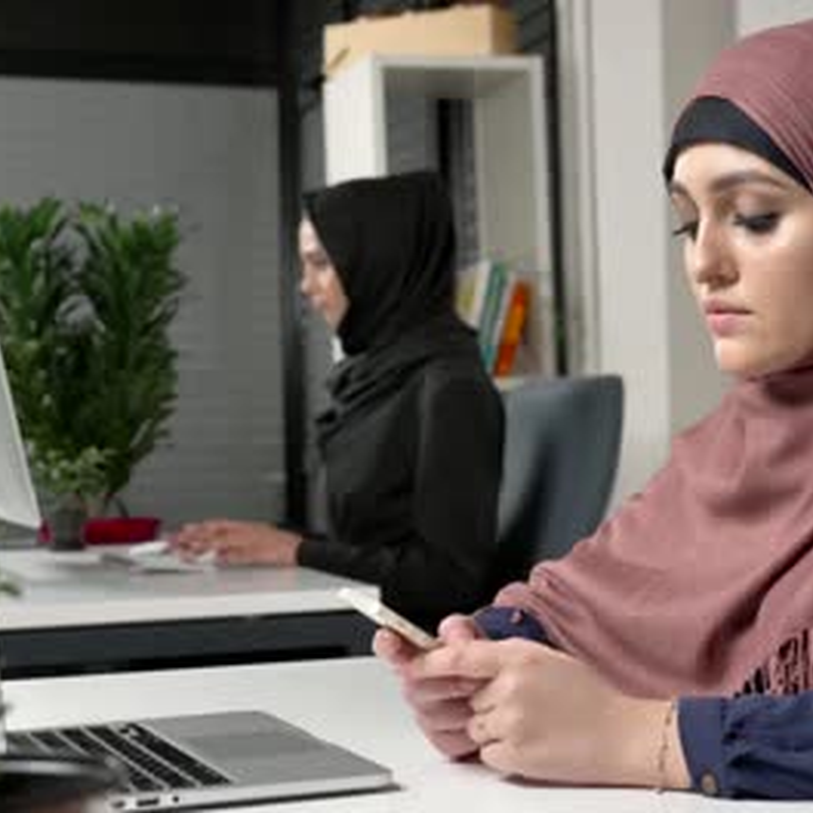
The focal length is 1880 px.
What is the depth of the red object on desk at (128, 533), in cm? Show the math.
Edges: (84, 530), (161, 530)
Real size ≈ 13.6 cm
Size in the image = 161 - 84 = 77 px
Distance from the camera = focal length · real size / size in the image = 1880 · 13.6 / 77 = 332.1 cm
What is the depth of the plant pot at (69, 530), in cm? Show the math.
Edges: (67, 505), (67, 551)
Real size ≈ 7.8 cm
Size in the image = 551 - 505 = 46 px
Distance from the camera = focal length · real size / size in the image = 1880 · 7.8 / 46 = 318.8 cm
